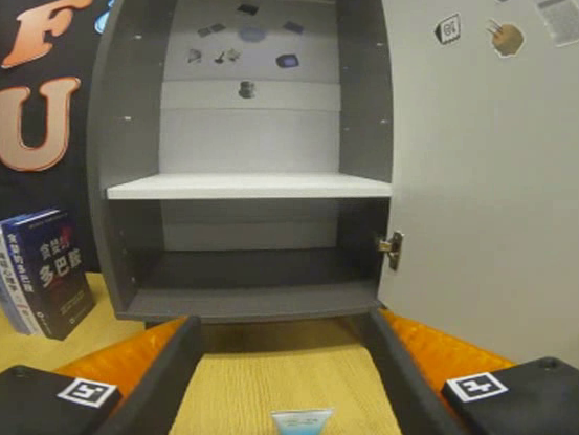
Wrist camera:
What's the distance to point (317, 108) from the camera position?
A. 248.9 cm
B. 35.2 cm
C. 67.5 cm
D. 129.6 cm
C. 67.5 cm
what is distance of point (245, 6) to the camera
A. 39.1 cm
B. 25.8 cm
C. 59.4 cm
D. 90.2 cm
C. 59.4 cm
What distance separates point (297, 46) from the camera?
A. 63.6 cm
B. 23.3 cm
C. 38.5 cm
A. 63.6 cm
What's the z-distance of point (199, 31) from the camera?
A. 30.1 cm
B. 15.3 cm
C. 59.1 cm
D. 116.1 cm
C. 59.1 cm
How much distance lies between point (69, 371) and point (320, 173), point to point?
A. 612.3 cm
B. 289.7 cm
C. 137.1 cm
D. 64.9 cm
D. 64.9 cm
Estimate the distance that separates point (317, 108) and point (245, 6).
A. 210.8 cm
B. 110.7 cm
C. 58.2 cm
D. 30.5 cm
D. 30.5 cm
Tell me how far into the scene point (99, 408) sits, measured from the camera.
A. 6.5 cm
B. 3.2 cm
A. 6.5 cm
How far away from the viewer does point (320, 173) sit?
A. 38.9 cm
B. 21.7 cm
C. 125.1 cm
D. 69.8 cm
D. 69.8 cm
